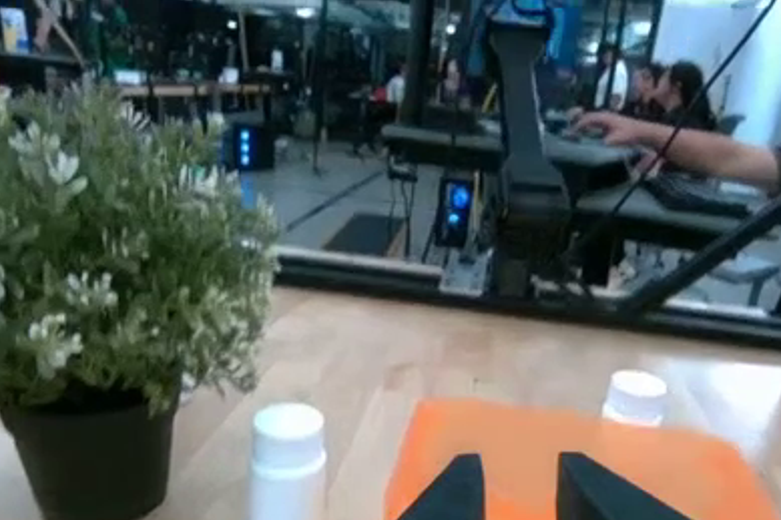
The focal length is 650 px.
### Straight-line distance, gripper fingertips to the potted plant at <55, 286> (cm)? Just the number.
21.9

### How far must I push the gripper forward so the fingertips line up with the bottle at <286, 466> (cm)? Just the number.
18.3

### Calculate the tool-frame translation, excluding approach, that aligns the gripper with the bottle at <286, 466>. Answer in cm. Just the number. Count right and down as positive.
[-9.3, 10.2]

